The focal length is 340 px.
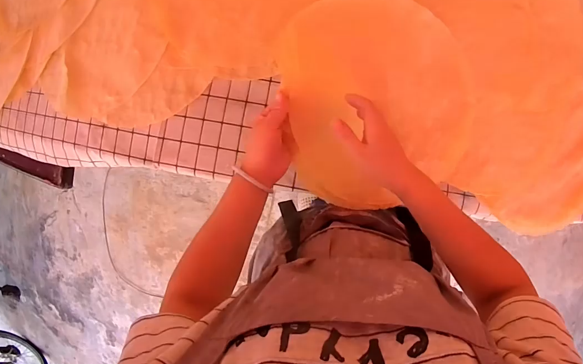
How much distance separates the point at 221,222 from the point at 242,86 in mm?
256

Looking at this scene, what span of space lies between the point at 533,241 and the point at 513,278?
1.308 meters

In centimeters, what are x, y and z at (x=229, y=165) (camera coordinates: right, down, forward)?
(-10.4, -2.6, 56.8)

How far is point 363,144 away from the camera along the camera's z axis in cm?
39.9

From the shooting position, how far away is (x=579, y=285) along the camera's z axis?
4.598ft

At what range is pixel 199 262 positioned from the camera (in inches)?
15.29

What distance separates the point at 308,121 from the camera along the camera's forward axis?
55.5 centimetres

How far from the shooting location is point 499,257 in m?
0.347

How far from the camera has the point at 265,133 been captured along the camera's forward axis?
447 mm

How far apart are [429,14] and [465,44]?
0.276 ft

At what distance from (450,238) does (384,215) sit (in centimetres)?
19.8

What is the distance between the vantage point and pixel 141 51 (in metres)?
0.553

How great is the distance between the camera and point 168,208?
53.71 inches

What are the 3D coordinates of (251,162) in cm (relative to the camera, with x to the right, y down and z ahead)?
(-5.2, -2.5, 44.8)

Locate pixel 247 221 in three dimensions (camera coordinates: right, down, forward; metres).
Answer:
(-0.057, 0.049, 0.431)

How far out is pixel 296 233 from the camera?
51.4 centimetres
